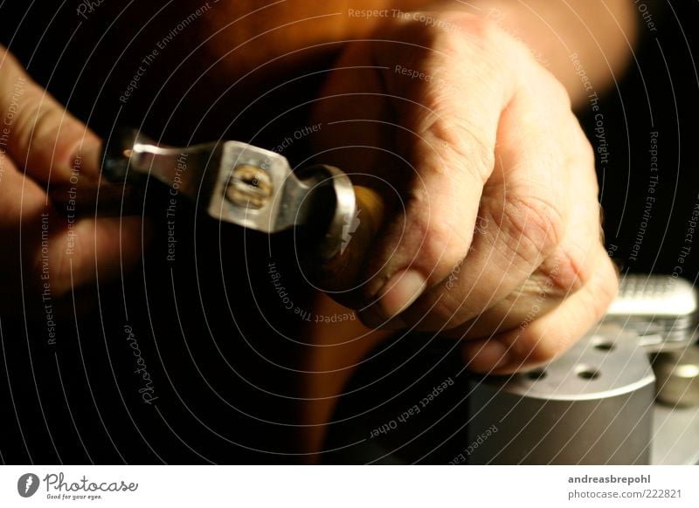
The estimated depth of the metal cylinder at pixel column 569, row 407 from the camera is 30 centimetres.
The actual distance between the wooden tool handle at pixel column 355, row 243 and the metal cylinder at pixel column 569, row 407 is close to 9 centimetres.
